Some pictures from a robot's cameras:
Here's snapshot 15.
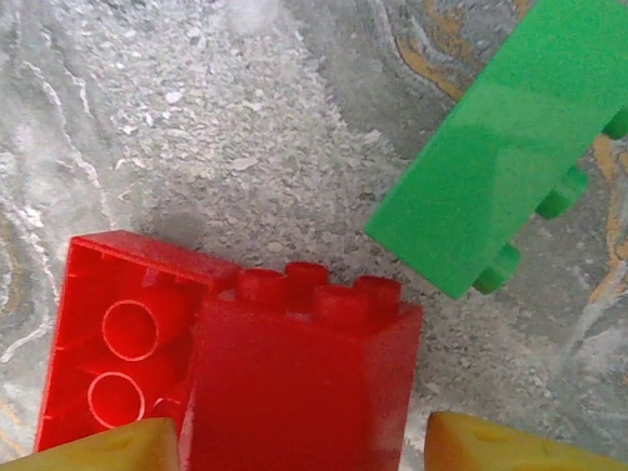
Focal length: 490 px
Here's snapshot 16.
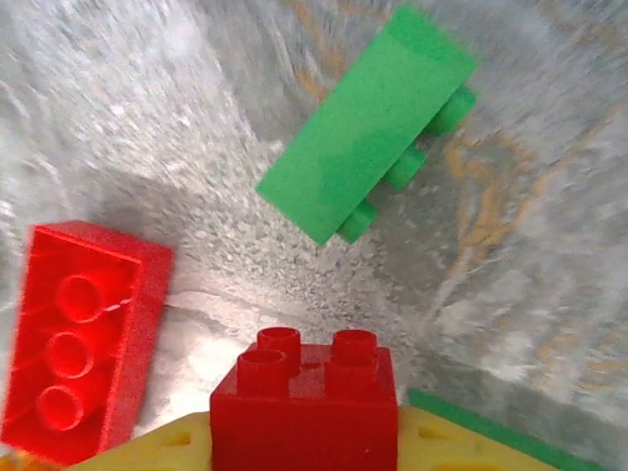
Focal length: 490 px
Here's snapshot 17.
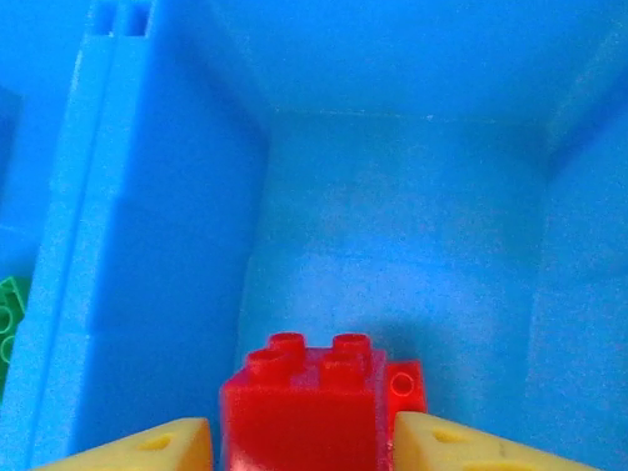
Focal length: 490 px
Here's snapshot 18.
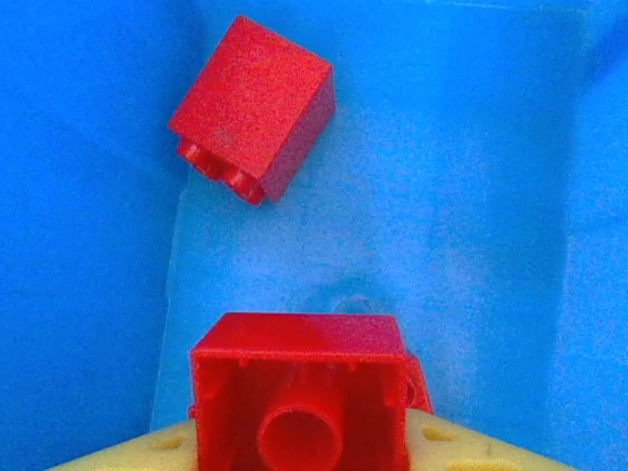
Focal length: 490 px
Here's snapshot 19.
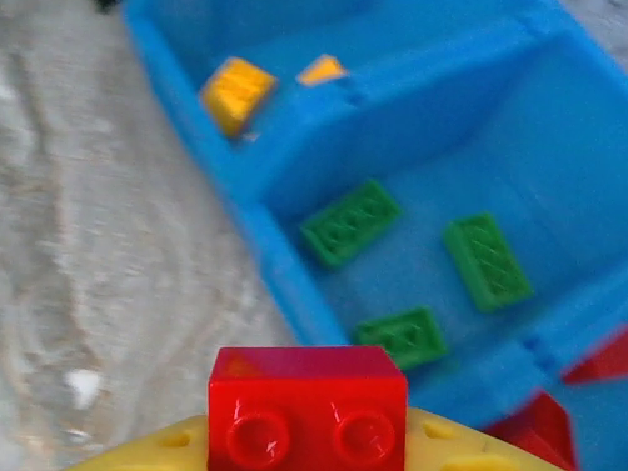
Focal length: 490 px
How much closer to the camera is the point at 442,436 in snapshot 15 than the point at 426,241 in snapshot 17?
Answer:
13.6 cm.
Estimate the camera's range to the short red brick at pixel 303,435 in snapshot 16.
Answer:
7.7 cm.
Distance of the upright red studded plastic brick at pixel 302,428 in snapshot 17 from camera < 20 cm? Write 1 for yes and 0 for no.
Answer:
1
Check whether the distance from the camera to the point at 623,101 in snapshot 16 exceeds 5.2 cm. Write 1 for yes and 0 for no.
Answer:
1
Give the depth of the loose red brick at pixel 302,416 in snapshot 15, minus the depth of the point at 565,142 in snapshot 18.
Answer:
-7.8 cm.
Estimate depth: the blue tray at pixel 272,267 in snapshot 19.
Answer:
27.0 cm.
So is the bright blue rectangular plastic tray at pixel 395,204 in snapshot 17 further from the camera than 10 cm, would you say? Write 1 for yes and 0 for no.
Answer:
1
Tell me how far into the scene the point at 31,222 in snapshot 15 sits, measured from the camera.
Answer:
12.2 cm.
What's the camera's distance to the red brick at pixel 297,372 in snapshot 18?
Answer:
7.6 cm.
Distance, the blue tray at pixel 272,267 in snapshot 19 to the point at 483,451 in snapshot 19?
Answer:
20.4 cm.
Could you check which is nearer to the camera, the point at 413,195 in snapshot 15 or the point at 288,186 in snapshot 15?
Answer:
The point at 413,195 in snapshot 15.
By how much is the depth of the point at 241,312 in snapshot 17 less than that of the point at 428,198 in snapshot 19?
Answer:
14.1 cm.
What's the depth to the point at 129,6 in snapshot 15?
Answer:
11.4 cm.
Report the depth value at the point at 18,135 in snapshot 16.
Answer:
14.4 cm.
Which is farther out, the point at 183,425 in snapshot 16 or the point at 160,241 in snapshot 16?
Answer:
The point at 160,241 in snapshot 16.
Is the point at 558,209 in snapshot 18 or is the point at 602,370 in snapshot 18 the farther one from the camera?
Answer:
The point at 558,209 in snapshot 18.
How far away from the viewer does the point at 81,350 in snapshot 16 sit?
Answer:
12.8 cm.
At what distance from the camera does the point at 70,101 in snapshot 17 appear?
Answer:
13.7 cm.
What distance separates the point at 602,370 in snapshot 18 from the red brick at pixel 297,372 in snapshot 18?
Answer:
10.0 cm.
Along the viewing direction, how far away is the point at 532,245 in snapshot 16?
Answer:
12.9 cm.
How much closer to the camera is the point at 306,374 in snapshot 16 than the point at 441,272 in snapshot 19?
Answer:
25.5 cm.
